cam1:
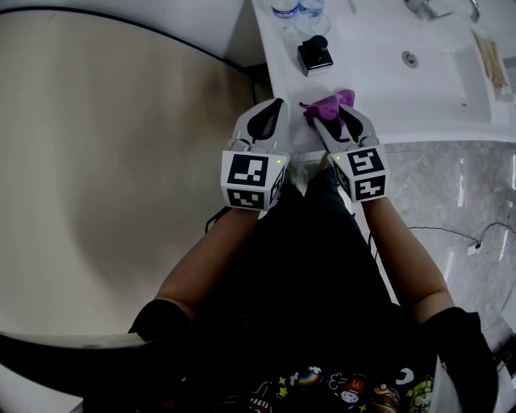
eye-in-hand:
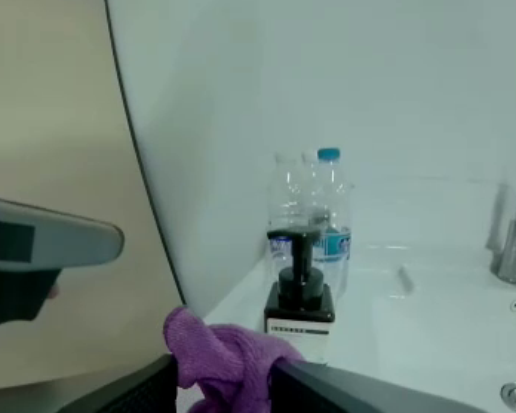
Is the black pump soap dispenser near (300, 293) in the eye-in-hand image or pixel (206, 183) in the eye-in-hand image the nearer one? black pump soap dispenser near (300, 293) in the eye-in-hand image
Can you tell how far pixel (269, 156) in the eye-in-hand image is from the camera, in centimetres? 49.6
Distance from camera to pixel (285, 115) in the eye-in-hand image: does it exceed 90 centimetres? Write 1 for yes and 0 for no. 0
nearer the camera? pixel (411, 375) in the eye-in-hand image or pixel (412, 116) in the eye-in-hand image pixel (411, 375) in the eye-in-hand image
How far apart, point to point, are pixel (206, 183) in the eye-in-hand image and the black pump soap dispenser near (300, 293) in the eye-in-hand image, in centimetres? 42.1
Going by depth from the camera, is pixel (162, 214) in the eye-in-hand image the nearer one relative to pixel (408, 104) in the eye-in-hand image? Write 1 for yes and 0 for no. 0
